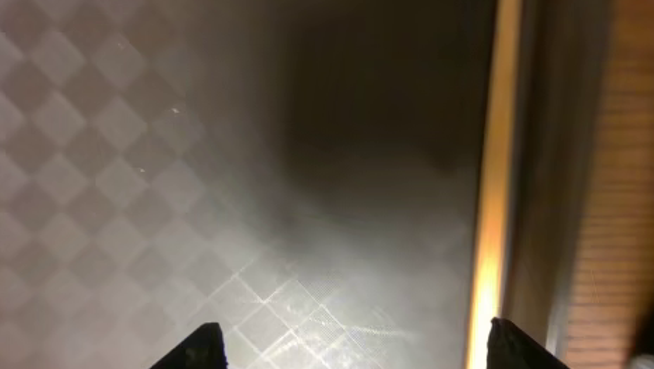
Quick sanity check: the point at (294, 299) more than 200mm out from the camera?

no

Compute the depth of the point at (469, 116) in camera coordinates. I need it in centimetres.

13.6cm or so.

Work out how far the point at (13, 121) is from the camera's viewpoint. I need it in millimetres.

Somewhere near 144mm.

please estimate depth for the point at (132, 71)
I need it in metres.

That's 0.140m.

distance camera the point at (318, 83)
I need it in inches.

Roughly 5.4in.

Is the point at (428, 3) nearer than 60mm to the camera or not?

no

